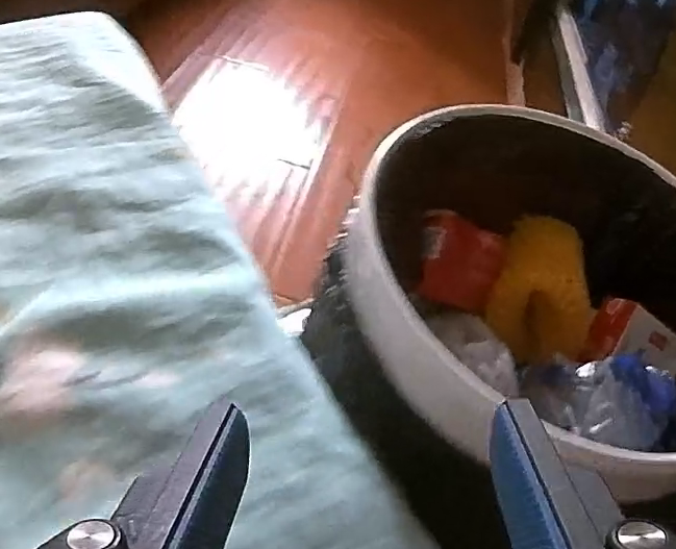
Estimate the distance that separates the surface at <650, 75> and the surface at <168, 126>.
Answer:
19.0 inches.
If you measured from the camera, how much farther would the surface at <465, 350> be than the surface at <628, 535>?
Answer:
7.3 inches.
Work out how far the surface at <650, 75> is from the camera's viewpoint.
Answer:
21.9 inches.
delta depth the surface at <151, 113> vs the surface at <125, 225>?
Answer:
1.9 inches.
More than 30 inches between the camera and the surface at <168, 126>?
Answer:
No.
Tell me how far it is between the surface at <628, 535> and the surface at <554, 497>.
Answer:
0.6 inches.
Give an estimate of the distance between the surface at <465, 350> and the surface at <125, 225>.
Answer:
5.8 inches.
Please report the distance between the lens and the surface at <554, 497>.
Answer:
3.5 inches.
